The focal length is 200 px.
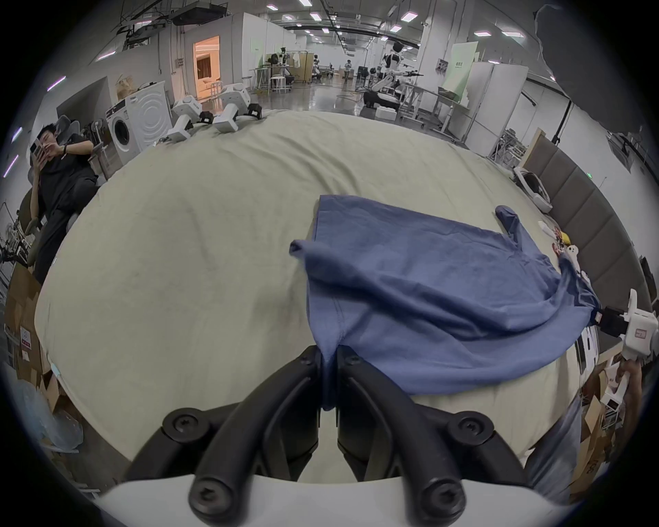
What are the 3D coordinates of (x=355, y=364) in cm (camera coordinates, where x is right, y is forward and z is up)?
(1.2, 8.4, -4.8)

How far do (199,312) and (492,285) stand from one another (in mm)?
405

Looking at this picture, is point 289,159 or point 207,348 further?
point 289,159

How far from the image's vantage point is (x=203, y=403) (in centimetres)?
13.4

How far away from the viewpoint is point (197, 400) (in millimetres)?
134

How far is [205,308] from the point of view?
0.19 metres

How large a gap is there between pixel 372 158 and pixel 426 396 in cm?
49.7

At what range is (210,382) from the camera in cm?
14.8

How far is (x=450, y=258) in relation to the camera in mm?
253

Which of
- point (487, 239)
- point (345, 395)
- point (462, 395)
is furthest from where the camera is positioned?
point (487, 239)

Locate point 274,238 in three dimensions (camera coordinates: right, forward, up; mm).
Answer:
(-75, 256, 34)

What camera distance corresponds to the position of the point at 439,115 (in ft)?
10.39

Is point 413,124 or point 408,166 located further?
point 413,124

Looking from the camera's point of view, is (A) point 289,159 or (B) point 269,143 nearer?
(A) point 289,159

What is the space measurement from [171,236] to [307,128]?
0.54 meters

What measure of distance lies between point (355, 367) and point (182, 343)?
19.7 cm

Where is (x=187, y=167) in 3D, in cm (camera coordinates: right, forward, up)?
(-35.6, 36.3, 24.1)

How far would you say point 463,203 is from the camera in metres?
0.39

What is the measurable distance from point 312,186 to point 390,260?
0.20m

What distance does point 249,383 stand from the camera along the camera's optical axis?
0.510 feet

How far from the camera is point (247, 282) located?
216 mm

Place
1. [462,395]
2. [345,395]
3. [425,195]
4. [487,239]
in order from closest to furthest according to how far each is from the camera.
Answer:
1. [345,395]
2. [462,395]
3. [487,239]
4. [425,195]

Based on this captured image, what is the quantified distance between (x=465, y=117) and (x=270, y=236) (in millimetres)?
4145
